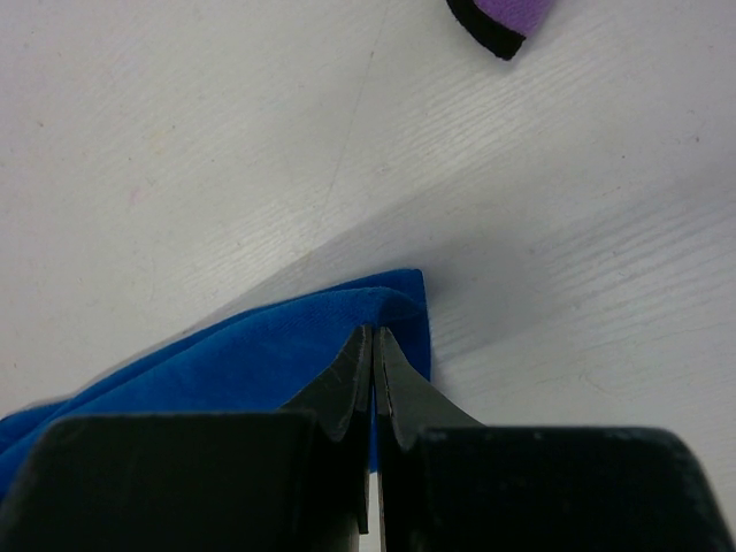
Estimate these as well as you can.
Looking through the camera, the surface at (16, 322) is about 309 millimeters away.
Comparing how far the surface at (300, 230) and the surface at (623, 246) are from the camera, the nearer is the surface at (623, 246).
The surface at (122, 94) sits 240 millimeters from the camera.
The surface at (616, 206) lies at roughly 185 millimeters from the camera.
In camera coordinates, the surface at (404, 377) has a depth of 100 millimeters.
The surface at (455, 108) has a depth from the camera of 194 millimeters.
